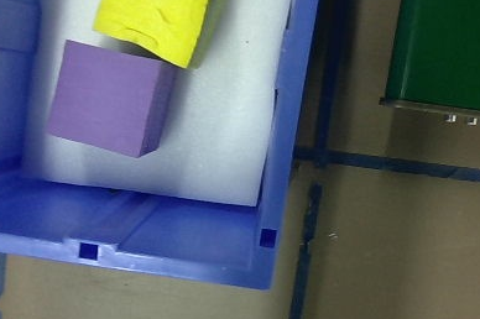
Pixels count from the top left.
Please work out how wide the purple block near (109, 98) is. (Unit: inches)
=> 2.9 inches
camera to the yellow block near (155, 0) distance pls
(Unit: inches)
=> 13.1 inches
If I drew a straight line from the yellow block near (155, 0) to the purple block near (109, 98), how long would it be in inches?
=> 2.6 inches
